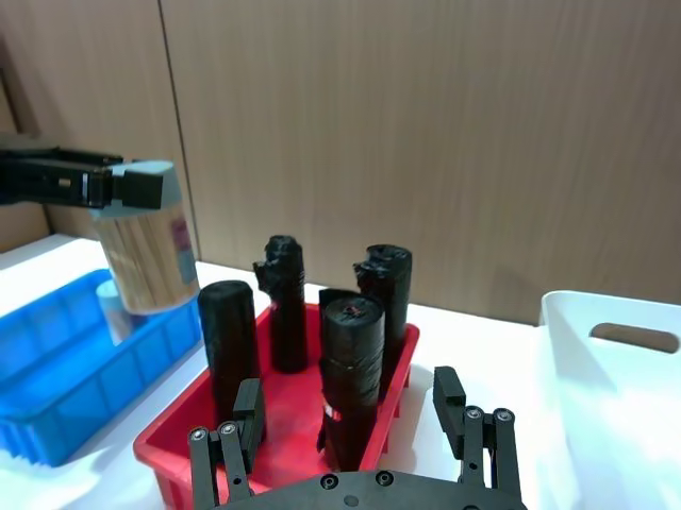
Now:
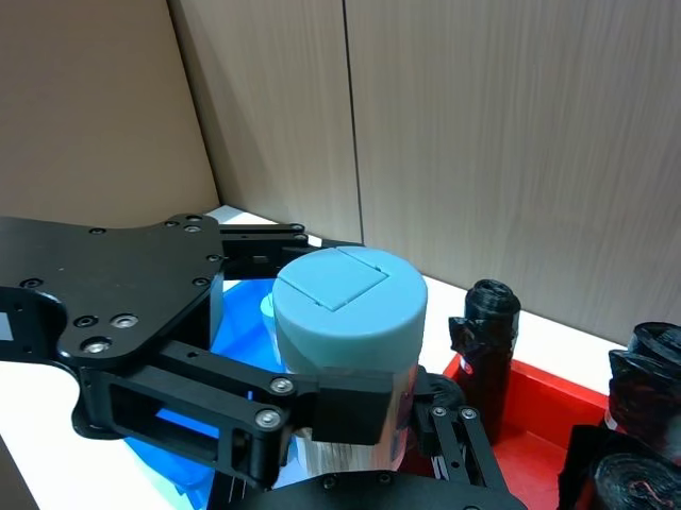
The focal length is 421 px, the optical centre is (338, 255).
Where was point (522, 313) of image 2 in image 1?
hidden
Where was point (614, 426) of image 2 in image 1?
hidden
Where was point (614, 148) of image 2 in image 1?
[367, 153]
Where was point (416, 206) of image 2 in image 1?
[241, 212]
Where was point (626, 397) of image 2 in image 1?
[367, 293]
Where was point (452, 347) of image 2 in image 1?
[260, 288]
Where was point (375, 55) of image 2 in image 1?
[196, 88]
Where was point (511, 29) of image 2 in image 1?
[292, 71]
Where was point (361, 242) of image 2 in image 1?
[197, 252]
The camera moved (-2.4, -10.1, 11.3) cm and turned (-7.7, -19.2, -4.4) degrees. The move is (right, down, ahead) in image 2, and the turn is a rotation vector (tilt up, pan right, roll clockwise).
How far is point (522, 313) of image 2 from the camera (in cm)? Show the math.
In image 1: hidden, so can't triangulate
Estimated depth ≈ 53.8 cm
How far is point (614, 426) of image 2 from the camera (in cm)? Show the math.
In image 1: hidden, so can't triangulate
Estimated depth ≈ 28.8 cm
